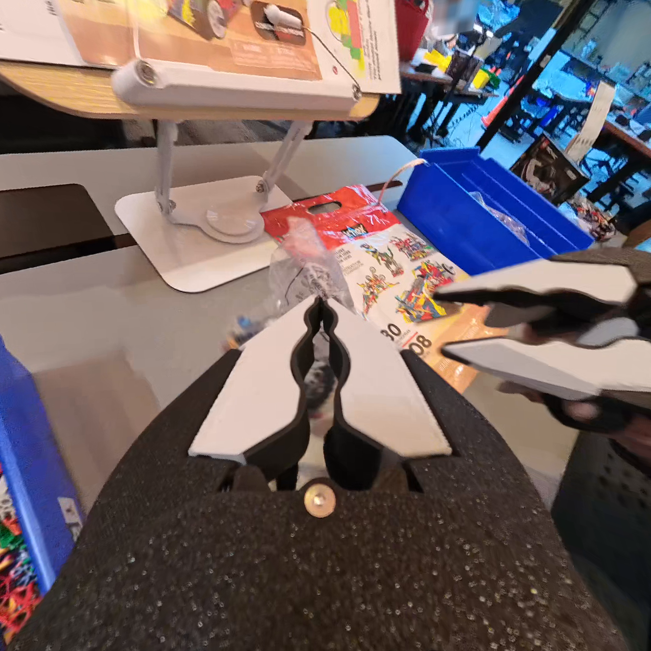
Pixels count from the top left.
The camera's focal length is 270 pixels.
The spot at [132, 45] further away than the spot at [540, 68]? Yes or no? No.
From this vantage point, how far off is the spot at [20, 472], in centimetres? 11.5 cm.
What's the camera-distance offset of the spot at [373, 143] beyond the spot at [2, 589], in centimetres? 50.8 cm.
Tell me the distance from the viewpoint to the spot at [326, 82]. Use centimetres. 24.6 cm.
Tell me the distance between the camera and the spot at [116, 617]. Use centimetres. 3.8 cm.
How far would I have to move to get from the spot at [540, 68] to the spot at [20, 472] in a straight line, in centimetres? 170.7 cm.
